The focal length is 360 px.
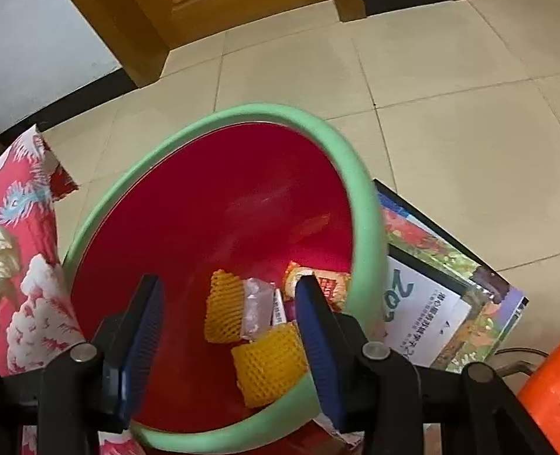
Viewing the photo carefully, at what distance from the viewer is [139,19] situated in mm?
1244

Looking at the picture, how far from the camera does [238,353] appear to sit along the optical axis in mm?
374

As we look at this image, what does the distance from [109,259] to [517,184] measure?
31.73 inches

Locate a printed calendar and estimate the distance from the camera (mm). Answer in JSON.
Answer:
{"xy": [439, 302], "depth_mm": 377}

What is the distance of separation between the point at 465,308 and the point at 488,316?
0.032 m

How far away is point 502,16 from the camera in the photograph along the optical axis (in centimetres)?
91.3

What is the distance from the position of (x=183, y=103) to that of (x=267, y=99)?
0.346 m

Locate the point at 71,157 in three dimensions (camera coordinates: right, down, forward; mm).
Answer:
(-888, -290, 1332)

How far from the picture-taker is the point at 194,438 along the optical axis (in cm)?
16.1

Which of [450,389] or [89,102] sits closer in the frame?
[450,389]

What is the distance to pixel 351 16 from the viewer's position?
1.120 m

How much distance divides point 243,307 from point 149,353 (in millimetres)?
328

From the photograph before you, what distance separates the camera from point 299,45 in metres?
1.154

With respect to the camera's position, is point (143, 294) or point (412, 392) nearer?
point (412, 392)

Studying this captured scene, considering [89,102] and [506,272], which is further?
[89,102]

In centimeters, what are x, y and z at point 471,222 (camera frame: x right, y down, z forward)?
(41.1, -0.2, 69.2)

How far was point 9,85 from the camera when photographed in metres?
1.274

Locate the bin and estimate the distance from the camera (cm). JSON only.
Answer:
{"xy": [369, 226], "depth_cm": 17.5}

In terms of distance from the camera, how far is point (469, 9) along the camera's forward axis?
97.5 centimetres
